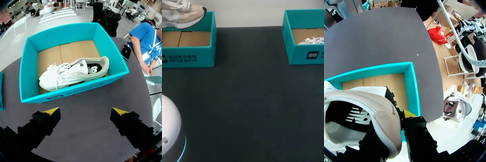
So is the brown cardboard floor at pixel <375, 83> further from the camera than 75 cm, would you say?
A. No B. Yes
A.
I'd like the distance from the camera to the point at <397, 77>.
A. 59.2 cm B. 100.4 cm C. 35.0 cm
C.
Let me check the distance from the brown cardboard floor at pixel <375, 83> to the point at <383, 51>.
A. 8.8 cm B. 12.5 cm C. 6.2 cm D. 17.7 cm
D.
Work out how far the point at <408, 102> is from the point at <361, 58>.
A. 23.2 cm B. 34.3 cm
B.
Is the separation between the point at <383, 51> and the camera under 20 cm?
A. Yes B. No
B.
